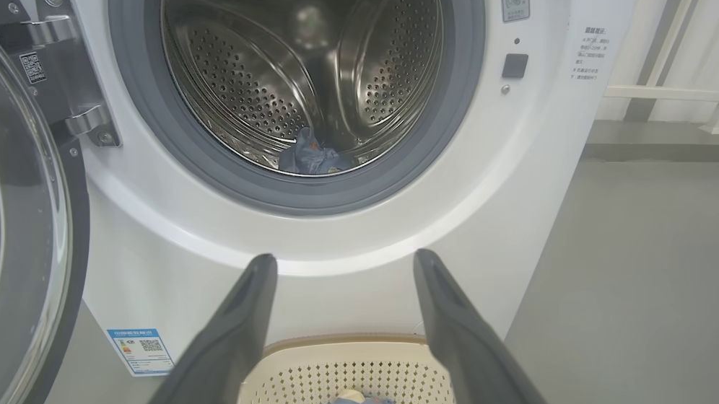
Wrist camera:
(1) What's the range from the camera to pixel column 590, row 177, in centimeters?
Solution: 106.4
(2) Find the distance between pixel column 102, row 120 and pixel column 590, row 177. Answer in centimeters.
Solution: 119.8
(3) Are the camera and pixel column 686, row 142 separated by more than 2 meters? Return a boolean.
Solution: False
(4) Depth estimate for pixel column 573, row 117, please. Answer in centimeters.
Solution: 34.0
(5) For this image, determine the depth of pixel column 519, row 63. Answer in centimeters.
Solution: 32.2
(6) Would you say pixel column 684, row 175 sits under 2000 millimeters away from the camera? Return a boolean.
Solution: True
